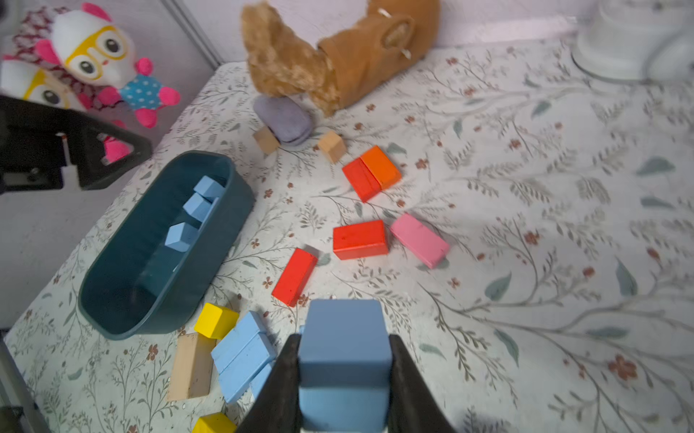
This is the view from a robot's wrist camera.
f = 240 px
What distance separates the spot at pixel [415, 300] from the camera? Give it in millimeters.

About 250 mm.

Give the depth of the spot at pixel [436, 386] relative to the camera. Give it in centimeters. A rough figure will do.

About 21 cm.

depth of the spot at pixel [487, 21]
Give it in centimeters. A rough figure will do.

About 39 cm.

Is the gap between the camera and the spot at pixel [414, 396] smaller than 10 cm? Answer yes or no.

Yes.

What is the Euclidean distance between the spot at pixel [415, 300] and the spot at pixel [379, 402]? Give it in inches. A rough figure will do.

About 7 in.

